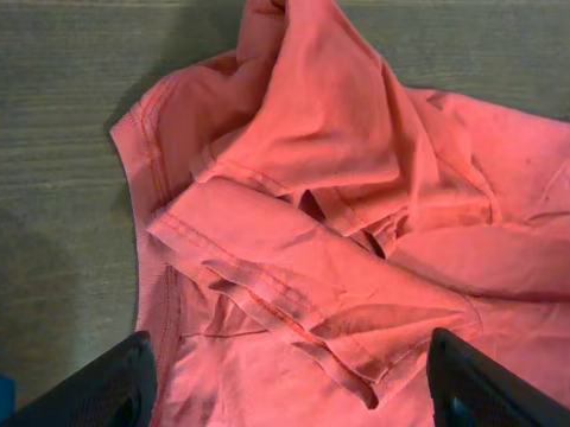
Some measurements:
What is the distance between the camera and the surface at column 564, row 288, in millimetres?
298 mm.

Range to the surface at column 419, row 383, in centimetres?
26.1 cm.

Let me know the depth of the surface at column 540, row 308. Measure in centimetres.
28.6 cm.

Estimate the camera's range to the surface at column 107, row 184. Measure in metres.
0.221 m.

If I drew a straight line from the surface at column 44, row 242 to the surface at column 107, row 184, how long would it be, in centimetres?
4.5 cm.

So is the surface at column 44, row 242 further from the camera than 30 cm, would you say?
Nope.

